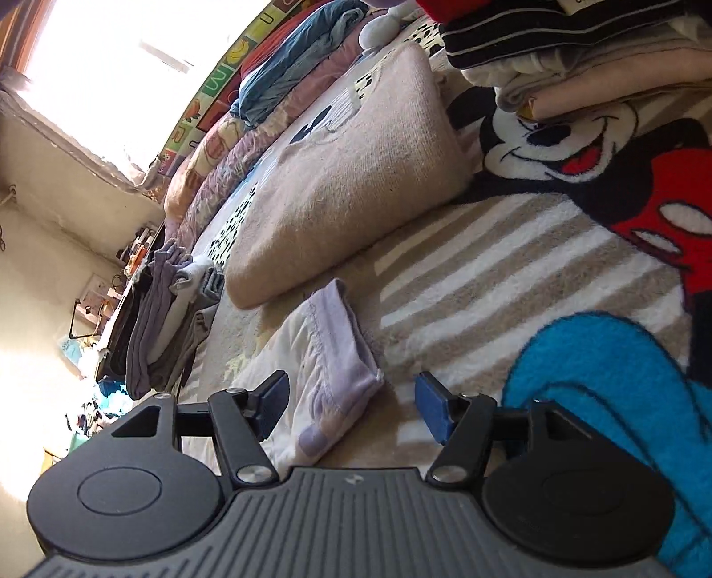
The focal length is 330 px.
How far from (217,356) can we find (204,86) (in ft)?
4.695

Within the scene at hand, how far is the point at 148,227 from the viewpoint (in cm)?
181.2

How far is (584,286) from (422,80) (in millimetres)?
195

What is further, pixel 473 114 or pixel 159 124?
pixel 159 124

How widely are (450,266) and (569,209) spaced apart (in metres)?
0.071

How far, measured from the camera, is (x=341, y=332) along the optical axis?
0.627 feet

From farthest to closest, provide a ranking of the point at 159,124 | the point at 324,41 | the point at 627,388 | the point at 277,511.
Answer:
1. the point at 159,124
2. the point at 324,41
3. the point at 627,388
4. the point at 277,511

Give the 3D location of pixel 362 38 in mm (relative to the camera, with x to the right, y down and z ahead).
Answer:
(25, -644, 626)

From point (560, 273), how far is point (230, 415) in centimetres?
13.2

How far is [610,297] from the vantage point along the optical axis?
9.7cm

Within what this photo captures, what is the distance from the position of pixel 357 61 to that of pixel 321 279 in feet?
2.639

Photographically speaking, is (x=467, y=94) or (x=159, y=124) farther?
(x=159, y=124)

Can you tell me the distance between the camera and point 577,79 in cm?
12.2

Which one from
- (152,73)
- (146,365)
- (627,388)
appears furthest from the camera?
(152,73)

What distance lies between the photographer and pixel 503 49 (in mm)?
123

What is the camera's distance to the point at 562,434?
70 mm

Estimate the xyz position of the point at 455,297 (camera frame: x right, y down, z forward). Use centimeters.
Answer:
(5.1, -0.1, 16.0)

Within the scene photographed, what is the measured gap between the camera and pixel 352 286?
234 mm

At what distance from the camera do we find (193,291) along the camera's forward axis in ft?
1.560

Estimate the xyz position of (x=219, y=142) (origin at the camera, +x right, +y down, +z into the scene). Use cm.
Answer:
(-51.5, -60.9, 110.6)

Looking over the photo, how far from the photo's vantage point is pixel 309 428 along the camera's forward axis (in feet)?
0.580

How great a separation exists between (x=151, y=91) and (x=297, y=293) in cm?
173.7

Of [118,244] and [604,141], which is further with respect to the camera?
[118,244]
